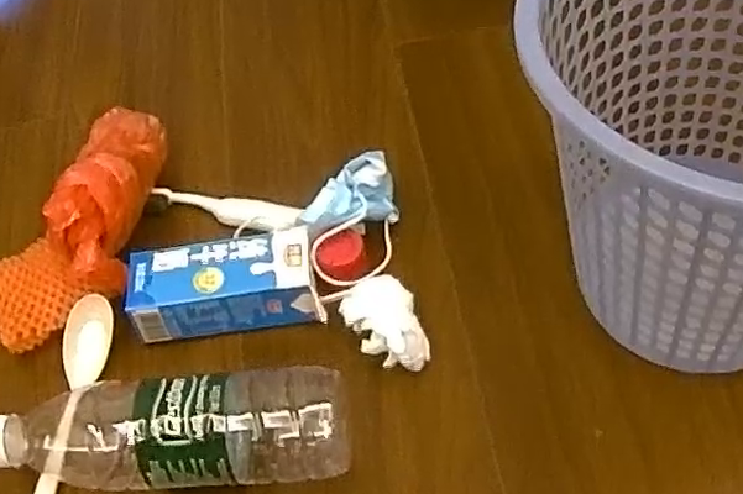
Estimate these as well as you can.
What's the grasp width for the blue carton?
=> 2.4 in
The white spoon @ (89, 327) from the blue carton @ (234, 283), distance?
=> 4.3 in
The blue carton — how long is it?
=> 5.0 in
